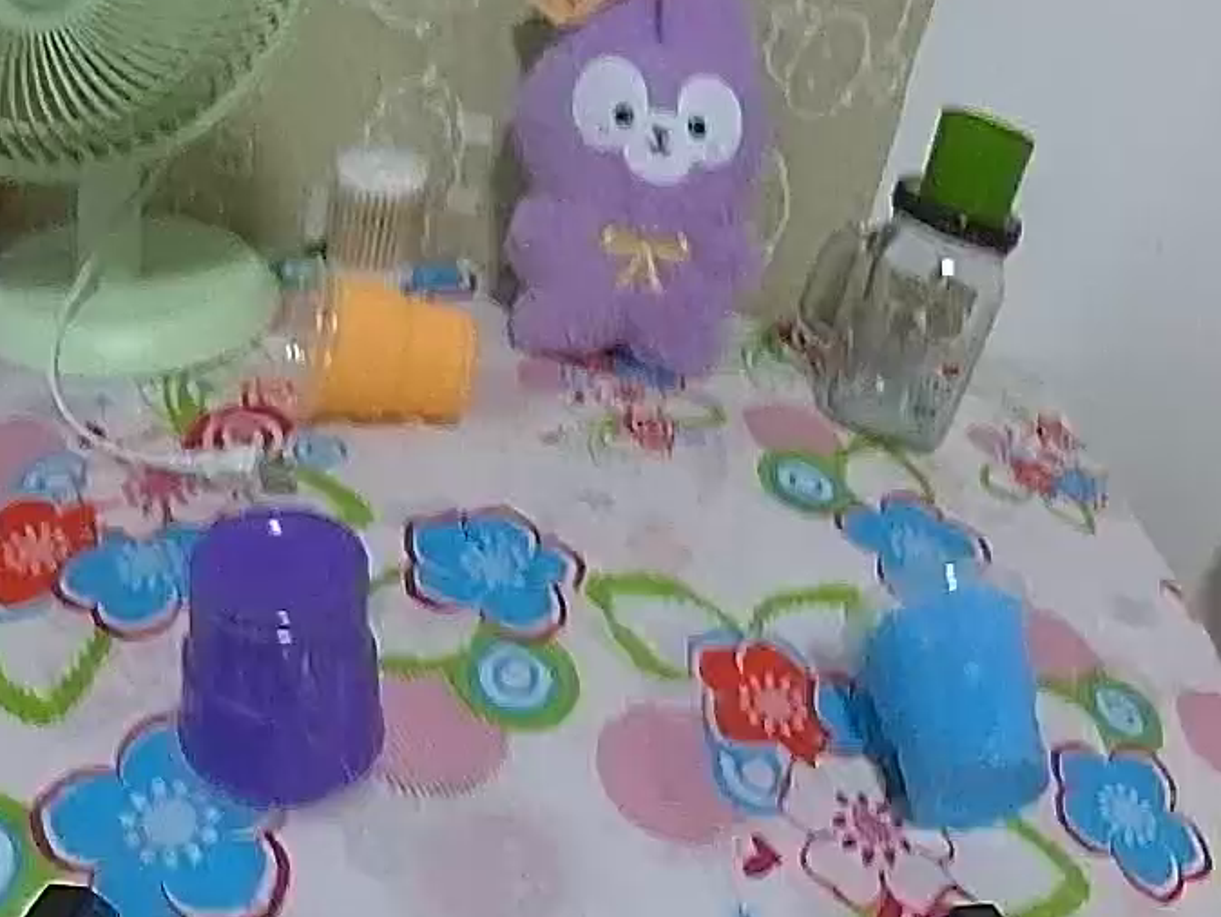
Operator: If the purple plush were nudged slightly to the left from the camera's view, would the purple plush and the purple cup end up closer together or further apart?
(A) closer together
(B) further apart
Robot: (A) closer together
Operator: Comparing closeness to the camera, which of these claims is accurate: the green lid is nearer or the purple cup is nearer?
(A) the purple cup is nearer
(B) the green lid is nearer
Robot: (A) the purple cup is nearer
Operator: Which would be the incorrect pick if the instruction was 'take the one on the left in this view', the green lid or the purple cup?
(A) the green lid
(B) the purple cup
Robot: (A) the green lid
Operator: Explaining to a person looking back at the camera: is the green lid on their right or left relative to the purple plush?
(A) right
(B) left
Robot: (B) left
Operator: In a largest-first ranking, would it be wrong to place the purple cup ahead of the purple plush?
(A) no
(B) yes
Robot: (B) yes
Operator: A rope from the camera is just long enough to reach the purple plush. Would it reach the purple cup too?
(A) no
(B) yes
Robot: (B) yes
